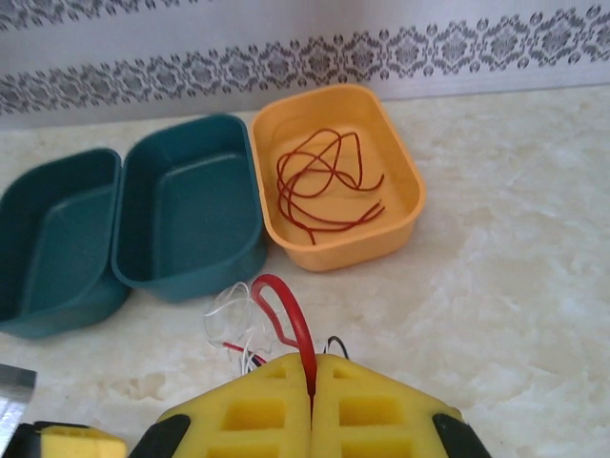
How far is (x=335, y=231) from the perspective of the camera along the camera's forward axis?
1.415 feet

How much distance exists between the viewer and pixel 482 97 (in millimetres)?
523

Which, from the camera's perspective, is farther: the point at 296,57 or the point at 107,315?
the point at 296,57

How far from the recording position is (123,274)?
0.376 m

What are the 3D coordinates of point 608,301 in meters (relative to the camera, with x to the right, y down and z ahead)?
(0.277, 0.062, 0.339)

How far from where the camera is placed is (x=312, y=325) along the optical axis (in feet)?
1.235

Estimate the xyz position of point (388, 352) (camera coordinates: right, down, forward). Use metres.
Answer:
(0.077, 0.111, 0.348)

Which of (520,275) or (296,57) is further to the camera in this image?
(296,57)

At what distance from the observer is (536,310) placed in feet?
1.133

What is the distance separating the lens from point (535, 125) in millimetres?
477

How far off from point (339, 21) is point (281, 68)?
0.345ft

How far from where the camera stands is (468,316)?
354 millimetres

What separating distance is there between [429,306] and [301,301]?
0.421ft

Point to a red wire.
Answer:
(286, 305)

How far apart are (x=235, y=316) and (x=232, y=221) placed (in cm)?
12.7

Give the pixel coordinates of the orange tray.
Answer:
(405, 210)

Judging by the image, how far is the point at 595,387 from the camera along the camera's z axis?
0.303 meters

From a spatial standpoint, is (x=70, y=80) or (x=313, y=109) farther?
(x=70, y=80)

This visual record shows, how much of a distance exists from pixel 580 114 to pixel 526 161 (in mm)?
113
